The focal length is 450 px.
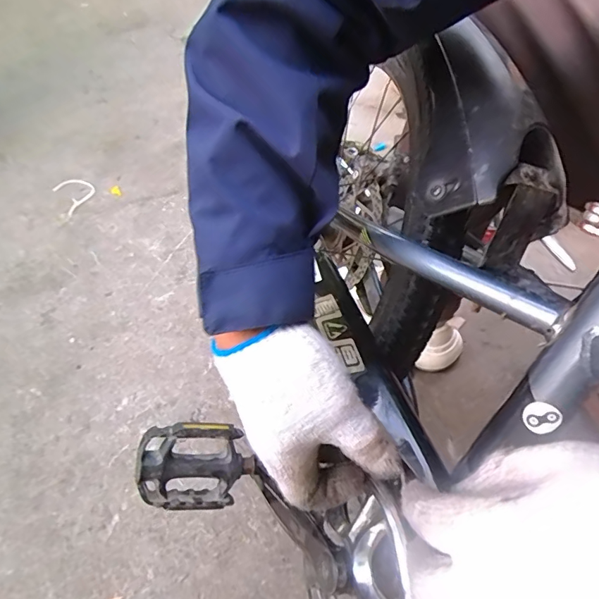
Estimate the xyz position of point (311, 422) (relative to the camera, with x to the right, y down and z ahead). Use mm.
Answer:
(7, 71, 261)

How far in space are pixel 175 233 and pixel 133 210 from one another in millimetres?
142

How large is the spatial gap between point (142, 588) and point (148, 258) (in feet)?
2.01

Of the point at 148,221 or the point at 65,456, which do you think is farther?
the point at 148,221

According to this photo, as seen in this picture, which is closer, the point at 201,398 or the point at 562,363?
the point at 562,363

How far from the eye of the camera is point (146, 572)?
0.58 meters

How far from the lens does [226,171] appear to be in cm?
25.3

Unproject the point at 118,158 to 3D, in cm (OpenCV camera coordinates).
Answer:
(-48.8, -38.0, 121.4)

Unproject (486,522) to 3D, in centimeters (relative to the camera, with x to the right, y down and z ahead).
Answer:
(8.9, 10.6, 21.4)

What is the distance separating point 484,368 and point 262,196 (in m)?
0.60

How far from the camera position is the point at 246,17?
0.809ft

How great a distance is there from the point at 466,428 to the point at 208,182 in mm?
580

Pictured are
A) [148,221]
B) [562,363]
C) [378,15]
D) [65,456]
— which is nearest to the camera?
[562,363]

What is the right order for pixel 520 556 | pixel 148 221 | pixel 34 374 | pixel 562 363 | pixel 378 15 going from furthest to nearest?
pixel 148 221 > pixel 34 374 > pixel 378 15 > pixel 562 363 > pixel 520 556

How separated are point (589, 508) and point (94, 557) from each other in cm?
62.2

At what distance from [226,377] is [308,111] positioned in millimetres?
161

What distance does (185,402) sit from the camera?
2.409 ft

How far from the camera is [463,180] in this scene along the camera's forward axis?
282mm

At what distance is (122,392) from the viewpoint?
760mm

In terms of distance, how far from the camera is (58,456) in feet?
2.28

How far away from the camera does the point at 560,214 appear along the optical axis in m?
0.30

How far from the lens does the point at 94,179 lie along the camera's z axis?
3.811ft
